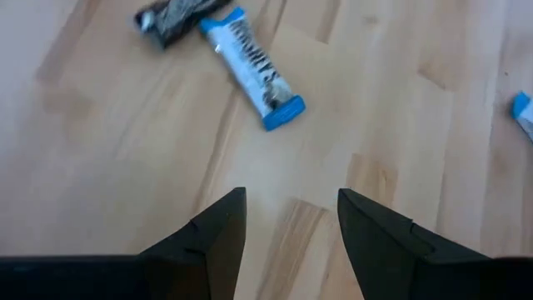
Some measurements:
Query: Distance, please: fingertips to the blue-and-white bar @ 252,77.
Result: roughly 10.6 cm
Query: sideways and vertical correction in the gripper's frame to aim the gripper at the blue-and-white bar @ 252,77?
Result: left by 2.1 cm, up by 4.1 cm
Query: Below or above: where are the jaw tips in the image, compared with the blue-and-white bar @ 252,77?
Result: below
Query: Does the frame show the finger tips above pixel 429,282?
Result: yes
